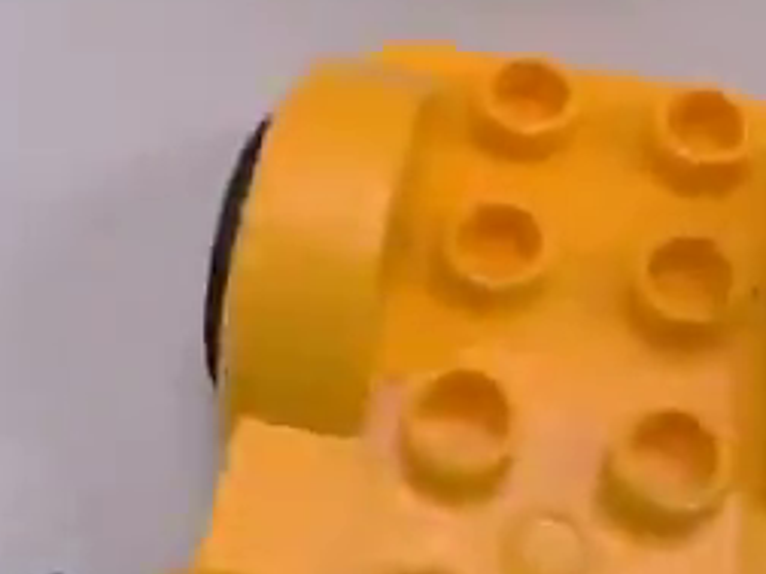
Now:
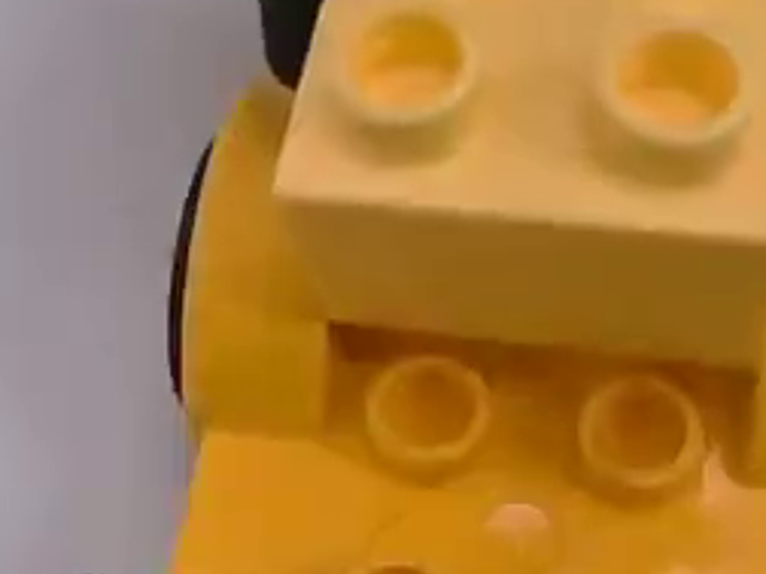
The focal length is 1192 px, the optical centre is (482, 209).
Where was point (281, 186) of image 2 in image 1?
moved
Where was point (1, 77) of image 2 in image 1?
out of view
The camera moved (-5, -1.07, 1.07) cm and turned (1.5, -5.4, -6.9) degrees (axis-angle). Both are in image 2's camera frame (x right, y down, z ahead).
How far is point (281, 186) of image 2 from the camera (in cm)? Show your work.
In image 1: it moved, so can't triangulate
Depth by eye ≈ 7.5 cm
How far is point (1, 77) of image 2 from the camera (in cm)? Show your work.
In image 1: out of view, so can't triangulate
Depth by eye ≈ 13.5 cm
